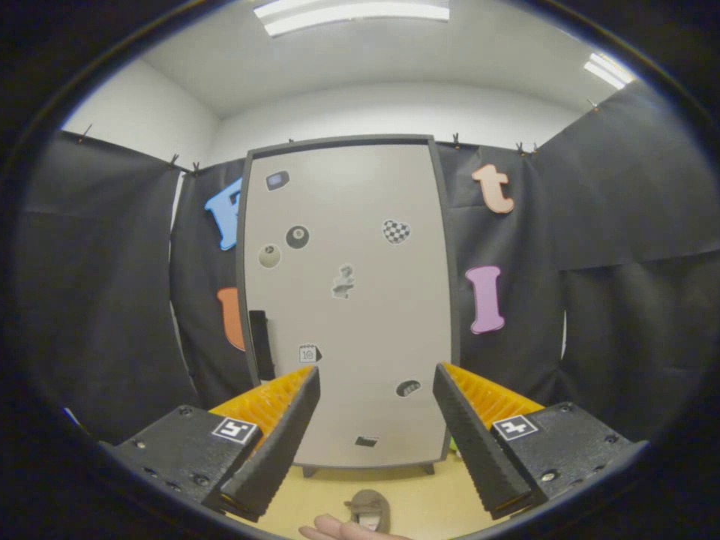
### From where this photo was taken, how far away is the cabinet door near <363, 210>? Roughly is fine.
17 in.

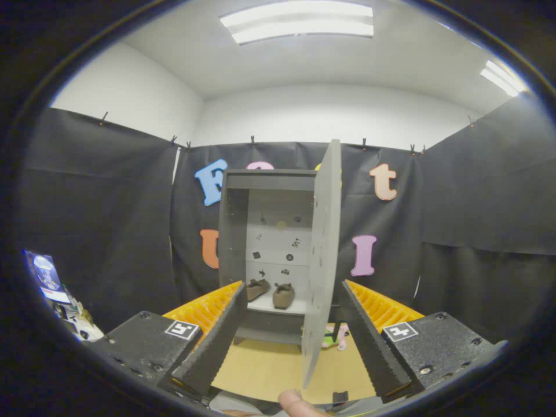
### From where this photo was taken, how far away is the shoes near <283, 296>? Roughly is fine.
27 in.

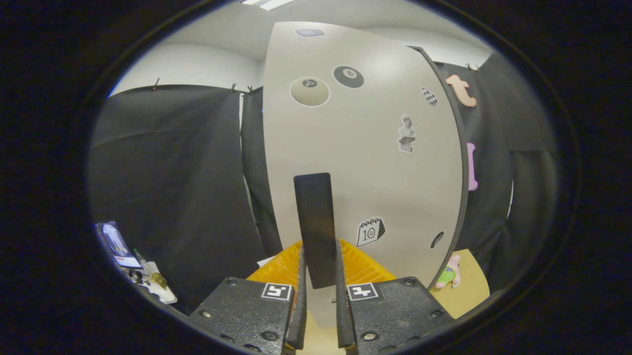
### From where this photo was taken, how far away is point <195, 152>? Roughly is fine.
29 in.

